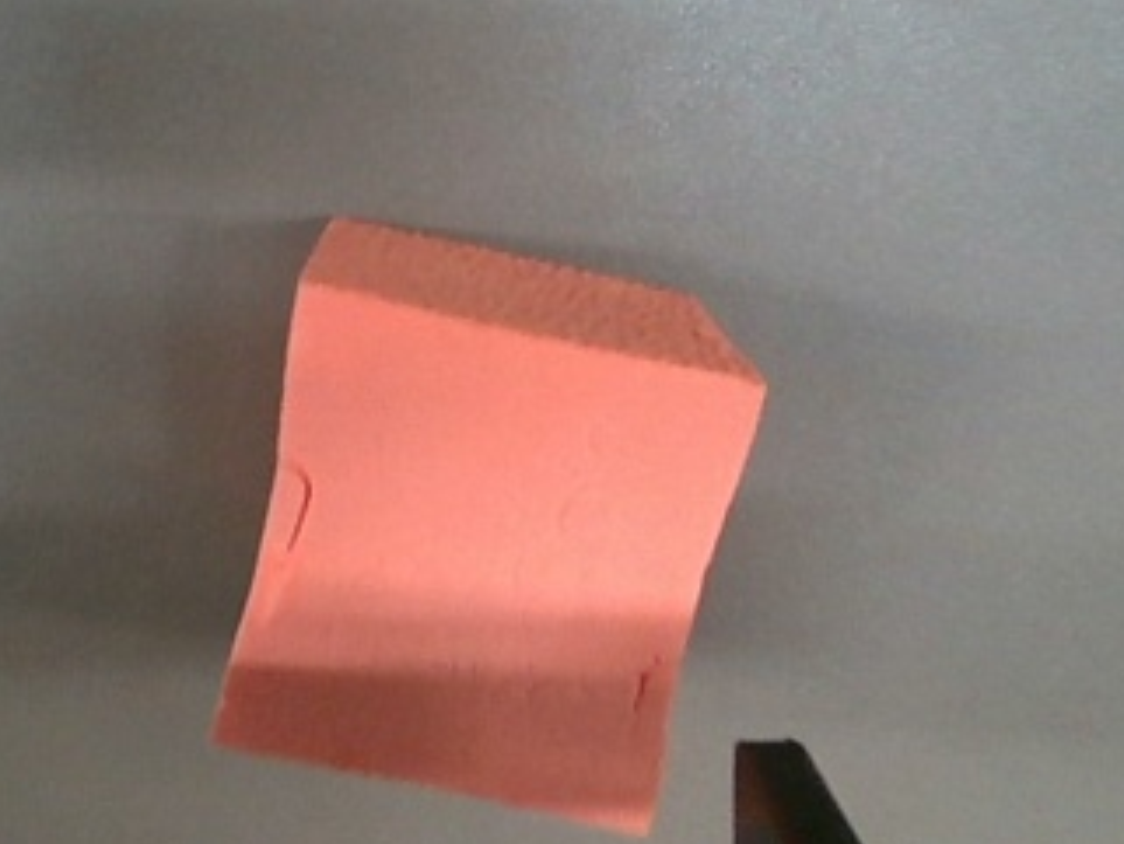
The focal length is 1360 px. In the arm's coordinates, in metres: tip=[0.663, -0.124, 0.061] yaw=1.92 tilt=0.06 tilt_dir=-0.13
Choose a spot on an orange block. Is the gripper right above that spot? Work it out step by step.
Orange block: at (491, 527)
Spot straight below the gripper: (354, 682)
Error right in the picture: about 0.019 m
Error up in the picture: about 0.022 m
Picture right, in the arm's axes = (cos(yaw), sin(yaw)) = (cos(1.92), sin(1.92)) = (-0.342, 0.940)
Picture up, in the arm's axes = (-sin(yaw), cos(yaw)) = (-0.940, -0.342)
Move = error right * picture right + error up * picture up = 0.019 * (-0.342, 0.940) + 0.022 * (-0.940, -0.342) = (-0.027, 0.010) m
New position = tip + move = (0.663, -0.124) + (-0.027, 0.010) = (0.636, -0.114) m
Length of the move = sqrt((-0.027)^2 + 0.010^2) = 0.029 m
Lined up (within 0.02 m)? 0.029 >= 0.02, so no
